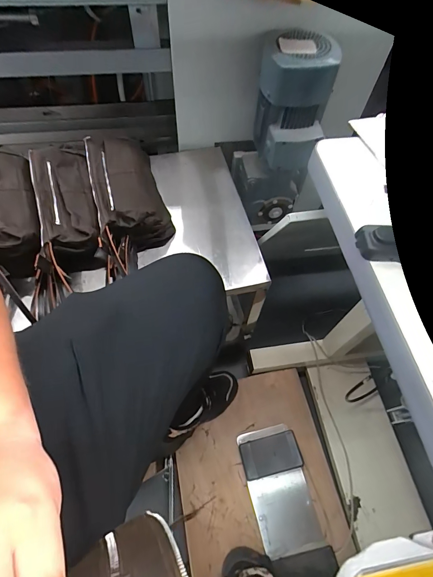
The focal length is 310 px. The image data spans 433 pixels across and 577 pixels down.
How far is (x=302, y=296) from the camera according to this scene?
45.90 inches

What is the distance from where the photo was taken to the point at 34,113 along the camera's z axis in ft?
3.900

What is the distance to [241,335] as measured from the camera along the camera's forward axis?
0.953 meters

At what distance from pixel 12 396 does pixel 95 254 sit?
0.461m

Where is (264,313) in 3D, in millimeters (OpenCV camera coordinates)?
(177, 91, 1159)

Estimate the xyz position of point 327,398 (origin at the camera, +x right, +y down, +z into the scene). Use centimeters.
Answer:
(33.5, 33.3, 94.7)

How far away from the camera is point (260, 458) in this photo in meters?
0.806

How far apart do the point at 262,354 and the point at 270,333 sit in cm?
19.8

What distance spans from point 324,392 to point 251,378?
0.234m

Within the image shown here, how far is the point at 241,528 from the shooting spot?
2.489 feet

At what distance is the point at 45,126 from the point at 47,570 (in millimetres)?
1441

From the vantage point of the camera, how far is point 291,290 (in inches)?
46.79

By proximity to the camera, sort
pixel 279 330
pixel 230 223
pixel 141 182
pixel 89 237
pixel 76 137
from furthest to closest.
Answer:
pixel 76 137, pixel 279 330, pixel 230 223, pixel 141 182, pixel 89 237

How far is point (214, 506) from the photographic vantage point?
783 mm

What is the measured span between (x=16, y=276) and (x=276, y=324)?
2.678 ft

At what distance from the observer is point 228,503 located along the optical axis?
2.581 ft

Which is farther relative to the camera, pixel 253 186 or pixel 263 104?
pixel 253 186

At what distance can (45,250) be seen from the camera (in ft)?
1.955

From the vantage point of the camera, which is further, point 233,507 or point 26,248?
point 233,507

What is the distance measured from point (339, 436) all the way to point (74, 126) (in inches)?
57.74

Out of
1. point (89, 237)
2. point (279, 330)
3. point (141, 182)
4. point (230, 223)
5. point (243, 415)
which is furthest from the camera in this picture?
point (279, 330)

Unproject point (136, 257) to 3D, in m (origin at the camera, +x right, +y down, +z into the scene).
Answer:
(-0.179, -0.070, 0.702)

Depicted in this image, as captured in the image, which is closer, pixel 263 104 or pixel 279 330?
pixel 263 104
